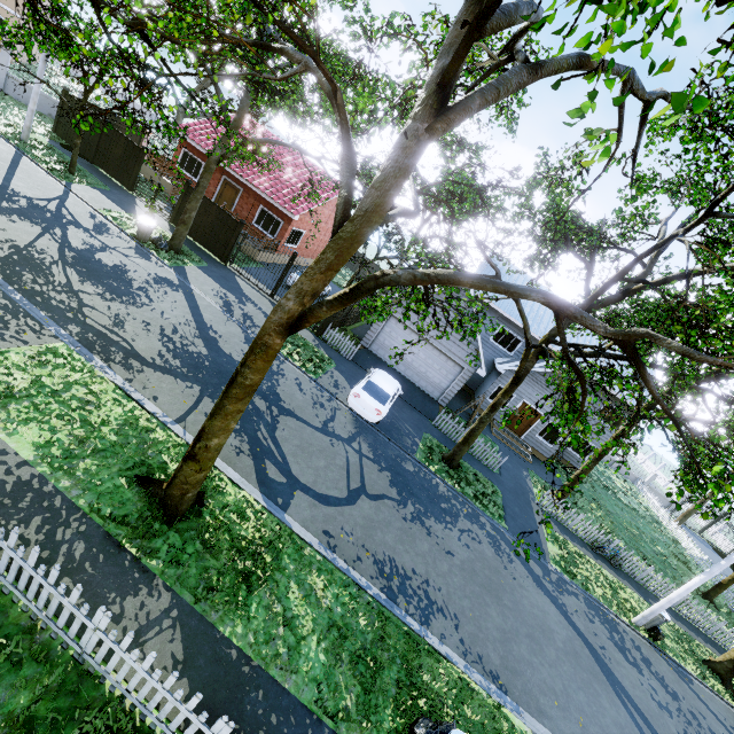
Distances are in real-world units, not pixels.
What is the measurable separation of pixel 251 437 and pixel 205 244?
14263mm

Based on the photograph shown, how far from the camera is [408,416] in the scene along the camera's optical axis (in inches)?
715

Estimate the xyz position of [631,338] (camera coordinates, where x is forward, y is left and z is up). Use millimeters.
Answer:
(4969, -3579, 380)

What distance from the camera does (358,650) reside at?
7.33 m

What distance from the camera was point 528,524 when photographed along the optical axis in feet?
53.4

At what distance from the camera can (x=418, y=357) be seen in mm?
20578

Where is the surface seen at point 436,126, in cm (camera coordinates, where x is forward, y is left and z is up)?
(482, -91, 315)

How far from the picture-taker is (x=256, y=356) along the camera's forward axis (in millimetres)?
5879

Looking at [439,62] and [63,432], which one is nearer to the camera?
[439,62]

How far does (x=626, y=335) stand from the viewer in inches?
196

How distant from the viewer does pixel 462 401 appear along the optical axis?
25375 millimetres

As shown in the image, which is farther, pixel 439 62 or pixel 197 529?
pixel 197 529

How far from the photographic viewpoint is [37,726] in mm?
4301

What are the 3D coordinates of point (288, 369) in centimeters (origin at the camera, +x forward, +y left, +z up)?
(1520, 325, -12)

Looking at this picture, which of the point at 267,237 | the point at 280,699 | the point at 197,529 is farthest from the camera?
the point at 267,237

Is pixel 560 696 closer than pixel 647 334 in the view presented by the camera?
No

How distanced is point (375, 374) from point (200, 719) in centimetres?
1259

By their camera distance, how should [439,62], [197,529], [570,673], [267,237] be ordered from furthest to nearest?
[267,237] > [570,673] > [197,529] > [439,62]

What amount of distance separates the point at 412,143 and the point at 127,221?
17.8 m

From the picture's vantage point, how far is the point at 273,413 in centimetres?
1215

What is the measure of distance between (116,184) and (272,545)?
22621 millimetres

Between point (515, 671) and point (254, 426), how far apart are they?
9488 millimetres

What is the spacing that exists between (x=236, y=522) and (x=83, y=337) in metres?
6.69
